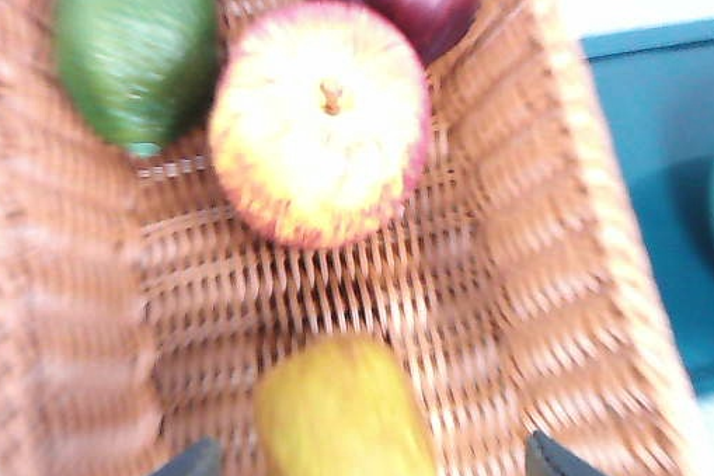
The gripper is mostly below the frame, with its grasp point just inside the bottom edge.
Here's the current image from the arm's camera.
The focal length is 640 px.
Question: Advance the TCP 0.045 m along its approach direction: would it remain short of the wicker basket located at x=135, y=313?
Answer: Yes.

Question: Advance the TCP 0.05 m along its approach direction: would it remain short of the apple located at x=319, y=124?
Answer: Yes.

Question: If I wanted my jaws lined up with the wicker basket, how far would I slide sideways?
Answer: Roughly 0.087 m left for the wicker basket.

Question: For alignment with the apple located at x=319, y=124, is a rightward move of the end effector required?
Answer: No.

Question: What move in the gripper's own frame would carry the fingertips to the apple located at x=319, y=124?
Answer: It's 0.017 m left, 0.054 m up and 0.084 m forward in the gripper's frame.

